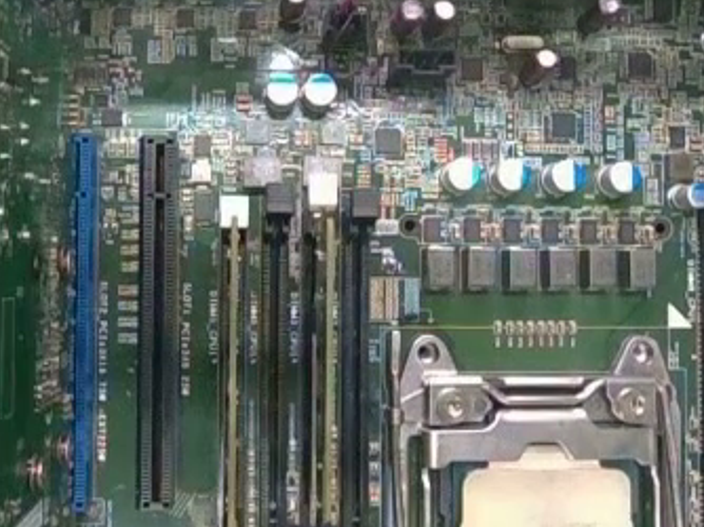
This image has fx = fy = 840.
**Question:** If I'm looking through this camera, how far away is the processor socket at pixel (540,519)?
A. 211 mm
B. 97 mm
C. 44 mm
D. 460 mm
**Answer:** A.

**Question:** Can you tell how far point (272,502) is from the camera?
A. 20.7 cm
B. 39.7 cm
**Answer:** A.

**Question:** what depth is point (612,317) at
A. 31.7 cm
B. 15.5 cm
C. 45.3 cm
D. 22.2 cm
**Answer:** D.

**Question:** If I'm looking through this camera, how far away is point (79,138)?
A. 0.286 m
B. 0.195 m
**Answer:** B.

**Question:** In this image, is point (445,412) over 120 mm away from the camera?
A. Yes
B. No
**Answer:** A.

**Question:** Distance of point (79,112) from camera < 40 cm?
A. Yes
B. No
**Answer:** A.

